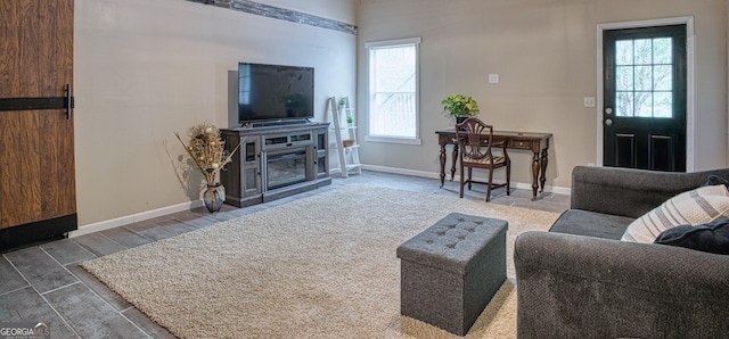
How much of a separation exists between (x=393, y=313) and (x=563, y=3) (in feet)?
15.3

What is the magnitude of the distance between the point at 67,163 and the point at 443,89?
4.75 meters

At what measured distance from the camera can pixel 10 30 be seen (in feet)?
11.2

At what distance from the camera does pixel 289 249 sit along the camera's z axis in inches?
140

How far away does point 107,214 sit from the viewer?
4.21 m

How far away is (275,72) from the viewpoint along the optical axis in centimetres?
552

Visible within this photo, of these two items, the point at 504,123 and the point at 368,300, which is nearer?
the point at 368,300

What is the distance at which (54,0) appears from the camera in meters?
3.66

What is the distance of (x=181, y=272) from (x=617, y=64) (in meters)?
5.07

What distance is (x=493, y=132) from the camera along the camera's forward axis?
5754 mm

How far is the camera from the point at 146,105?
446 cm

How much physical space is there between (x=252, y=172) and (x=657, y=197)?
3.94 m

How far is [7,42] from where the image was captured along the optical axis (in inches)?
134

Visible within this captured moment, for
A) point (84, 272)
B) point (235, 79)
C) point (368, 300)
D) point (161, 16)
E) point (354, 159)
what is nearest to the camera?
point (368, 300)

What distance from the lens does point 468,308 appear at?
2.27 meters

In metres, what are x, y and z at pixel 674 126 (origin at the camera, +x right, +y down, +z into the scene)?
(3.40, -0.47, 4.82)

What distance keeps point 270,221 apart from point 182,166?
131 centimetres

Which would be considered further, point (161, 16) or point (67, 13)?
point (161, 16)

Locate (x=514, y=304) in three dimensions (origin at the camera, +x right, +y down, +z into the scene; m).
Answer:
(0.87, 0.79, 2.57)

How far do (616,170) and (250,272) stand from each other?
2.56 meters

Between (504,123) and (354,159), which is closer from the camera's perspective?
(504,123)

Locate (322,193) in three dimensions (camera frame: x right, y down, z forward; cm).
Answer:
(-53, 31, 561)

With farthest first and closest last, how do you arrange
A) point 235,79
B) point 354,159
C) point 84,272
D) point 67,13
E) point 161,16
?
1. point 354,159
2. point 235,79
3. point 161,16
4. point 67,13
5. point 84,272
